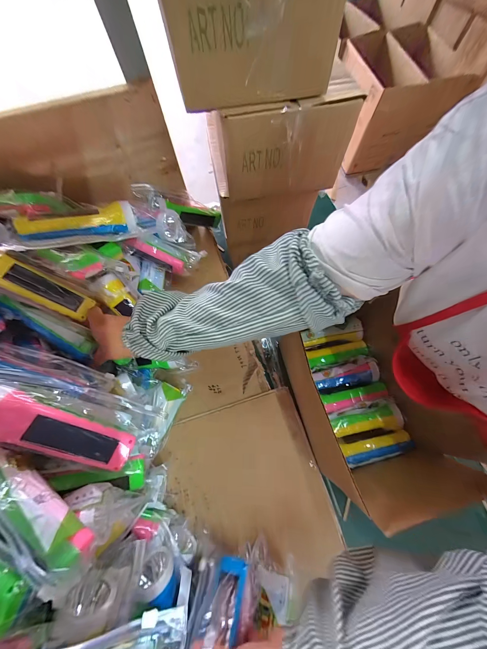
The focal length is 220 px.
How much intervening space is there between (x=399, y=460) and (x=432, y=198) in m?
0.401

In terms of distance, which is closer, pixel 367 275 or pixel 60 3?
pixel 367 275

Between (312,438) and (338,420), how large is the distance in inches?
2.34

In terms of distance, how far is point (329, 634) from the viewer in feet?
0.726

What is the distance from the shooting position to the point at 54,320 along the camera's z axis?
35.2 centimetres

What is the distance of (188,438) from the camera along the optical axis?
0.442 meters

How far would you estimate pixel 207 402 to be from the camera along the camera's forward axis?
1.526ft

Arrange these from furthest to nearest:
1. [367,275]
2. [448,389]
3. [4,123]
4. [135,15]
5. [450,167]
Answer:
[4,123] > [135,15] > [448,389] > [367,275] > [450,167]

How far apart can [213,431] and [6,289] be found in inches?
16.00

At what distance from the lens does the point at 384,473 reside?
0.344m

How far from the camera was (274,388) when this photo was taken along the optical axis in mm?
470

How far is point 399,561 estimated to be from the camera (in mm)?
273

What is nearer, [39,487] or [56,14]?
[39,487]

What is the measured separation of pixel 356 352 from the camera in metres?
0.454

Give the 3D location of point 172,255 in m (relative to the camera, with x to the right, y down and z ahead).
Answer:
(-0.145, -0.140, 0.453)

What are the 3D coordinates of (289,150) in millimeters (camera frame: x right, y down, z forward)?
(62, -237, 303)

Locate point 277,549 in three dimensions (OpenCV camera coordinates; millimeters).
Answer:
(56, 368, 364)

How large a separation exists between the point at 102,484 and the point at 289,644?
0.855 feet

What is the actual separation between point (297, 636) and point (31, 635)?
24.8cm

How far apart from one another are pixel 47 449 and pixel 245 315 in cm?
26.8

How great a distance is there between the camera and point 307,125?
284 mm

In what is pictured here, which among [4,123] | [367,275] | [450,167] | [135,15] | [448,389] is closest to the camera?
[450,167]

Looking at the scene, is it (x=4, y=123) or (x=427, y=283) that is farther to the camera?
(x=4, y=123)
